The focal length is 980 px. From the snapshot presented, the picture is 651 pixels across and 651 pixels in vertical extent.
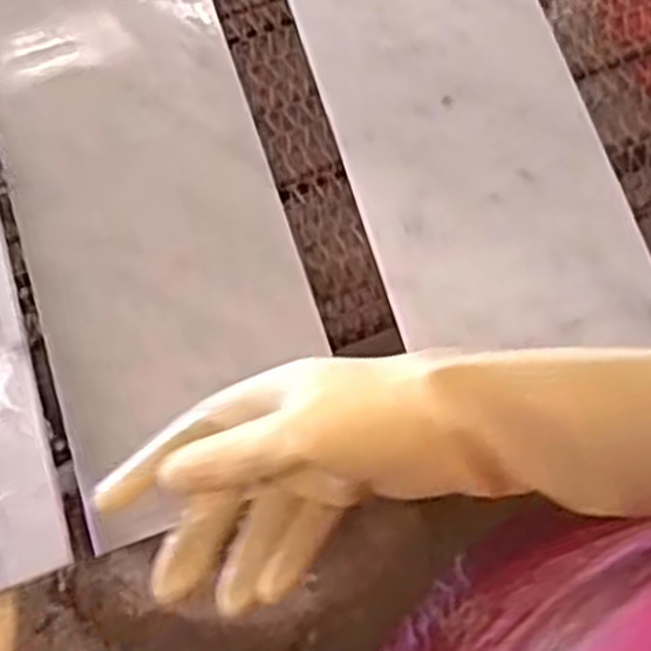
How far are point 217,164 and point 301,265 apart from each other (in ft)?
0.280

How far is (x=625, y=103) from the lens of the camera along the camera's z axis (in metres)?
0.618

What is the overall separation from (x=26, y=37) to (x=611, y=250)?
0.402 meters

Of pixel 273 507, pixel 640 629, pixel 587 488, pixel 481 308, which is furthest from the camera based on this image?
pixel 481 308

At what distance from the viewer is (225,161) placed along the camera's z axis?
2.006 ft

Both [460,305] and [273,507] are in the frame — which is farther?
[460,305]

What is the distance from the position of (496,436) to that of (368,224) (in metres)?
0.224

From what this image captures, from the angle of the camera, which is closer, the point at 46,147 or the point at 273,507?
the point at 273,507

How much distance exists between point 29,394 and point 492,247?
271 millimetres

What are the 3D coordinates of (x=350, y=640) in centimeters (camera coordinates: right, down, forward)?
(3.6, 39.6, 131.3)

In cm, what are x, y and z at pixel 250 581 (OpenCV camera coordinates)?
(-3.2, 11.3, 46.2)

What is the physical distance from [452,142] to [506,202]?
0.171ft

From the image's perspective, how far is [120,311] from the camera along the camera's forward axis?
23.47 inches

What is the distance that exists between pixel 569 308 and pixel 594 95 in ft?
0.510

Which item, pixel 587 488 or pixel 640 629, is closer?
pixel 640 629

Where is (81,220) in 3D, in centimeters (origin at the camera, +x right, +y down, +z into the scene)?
(-15.0, -6.6, 61.3)

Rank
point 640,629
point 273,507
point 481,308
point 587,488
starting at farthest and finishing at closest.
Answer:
point 481,308
point 273,507
point 587,488
point 640,629

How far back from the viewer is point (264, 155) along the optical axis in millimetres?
611

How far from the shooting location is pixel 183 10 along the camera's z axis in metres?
0.634

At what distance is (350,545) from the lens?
129.8cm

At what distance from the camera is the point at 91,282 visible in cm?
60.3

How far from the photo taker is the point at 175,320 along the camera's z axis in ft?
1.943

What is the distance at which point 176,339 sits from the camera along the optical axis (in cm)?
58.9
